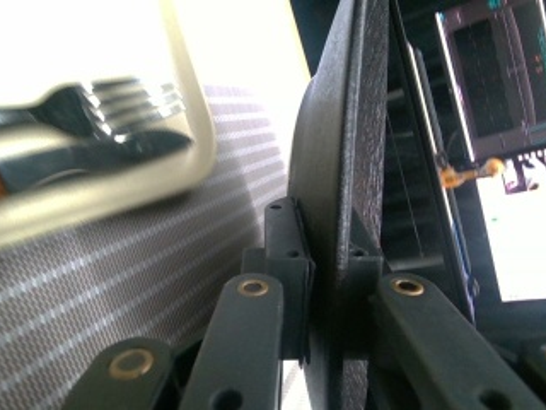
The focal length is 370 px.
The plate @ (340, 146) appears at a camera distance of 0.080m.
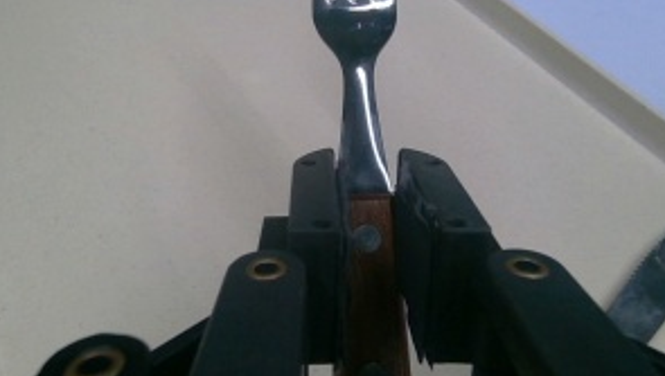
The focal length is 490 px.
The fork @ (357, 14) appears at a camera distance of 0.120m.
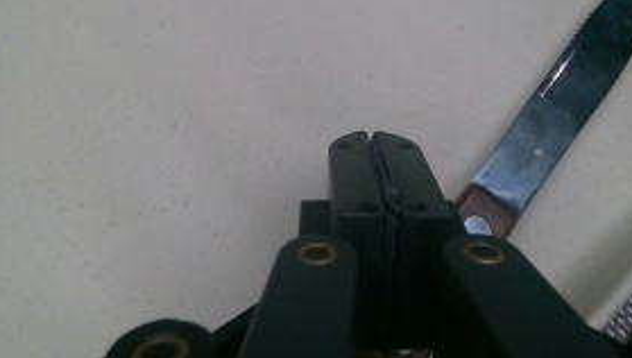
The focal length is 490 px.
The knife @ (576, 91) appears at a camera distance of 0.124m.
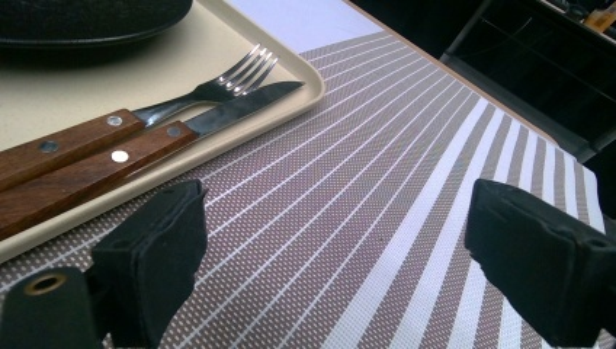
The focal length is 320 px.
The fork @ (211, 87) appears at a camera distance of 0.191m.
